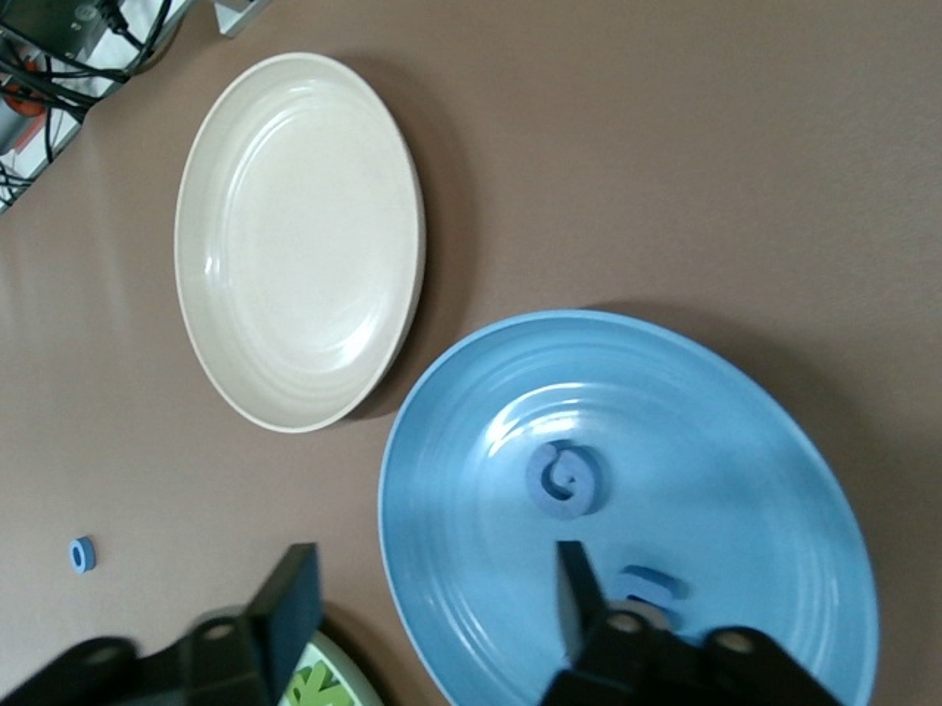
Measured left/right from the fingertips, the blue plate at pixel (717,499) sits 10 cm right.
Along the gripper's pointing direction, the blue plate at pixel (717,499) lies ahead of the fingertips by 4 cm.
